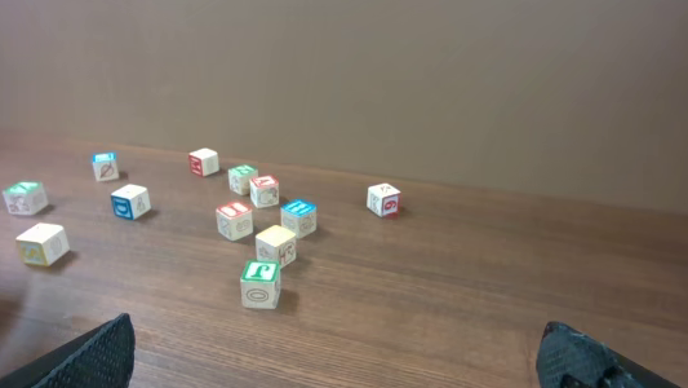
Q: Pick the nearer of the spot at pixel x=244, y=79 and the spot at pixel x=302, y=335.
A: the spot at pixel x=302, y=335
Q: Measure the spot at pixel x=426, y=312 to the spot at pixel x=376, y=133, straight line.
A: 31.0 cm
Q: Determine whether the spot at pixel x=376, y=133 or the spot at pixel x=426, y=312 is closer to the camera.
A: the spot at pixel x=426, y=312
